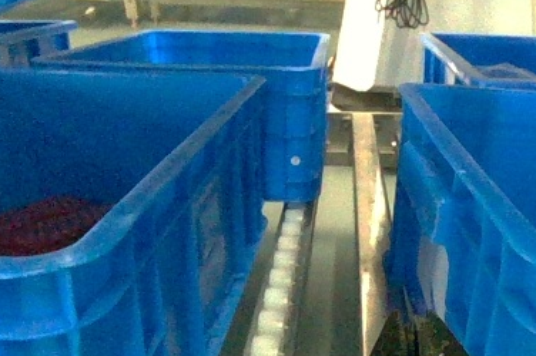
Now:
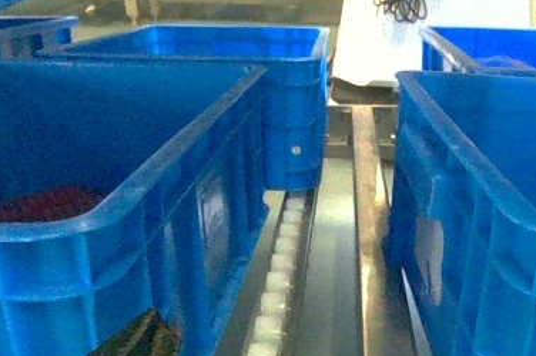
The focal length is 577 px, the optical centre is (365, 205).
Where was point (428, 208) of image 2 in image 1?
[432, 233]
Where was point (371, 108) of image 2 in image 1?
[372, 116]
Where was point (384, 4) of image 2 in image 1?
[385, 10]
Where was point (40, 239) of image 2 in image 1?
[21, 276]
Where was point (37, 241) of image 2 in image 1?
[17, 278]
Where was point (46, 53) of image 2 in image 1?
[42, 60]
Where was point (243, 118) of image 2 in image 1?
[241, 131]
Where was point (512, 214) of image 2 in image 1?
[524, 250]
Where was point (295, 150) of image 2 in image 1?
[295, 160]
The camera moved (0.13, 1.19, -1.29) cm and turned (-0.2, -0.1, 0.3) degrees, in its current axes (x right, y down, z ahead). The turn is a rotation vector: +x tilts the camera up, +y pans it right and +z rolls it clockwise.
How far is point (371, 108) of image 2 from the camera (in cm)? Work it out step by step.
In image 1: (372, 116)
Lens distortion: small
Corrected for the turn = (372, 116) rotated by (0.2, 0.1, -0.3) degrees = (373, 114)
Disparity in y = 114 - 108 = 6 px, too small to triangulate
Depth ≈ 107.8 cm
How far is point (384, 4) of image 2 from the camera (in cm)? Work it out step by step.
In image 1: (385, 10)
Lens distortion: small
Corrected for the turn = (385, 10) rotated by (0.2, 0.1, -0.3) degrees = (385, 8)
Disparity in y = 8 - 4 = 4 px, too small to triangulate
Depth ≈ 130.4 cm
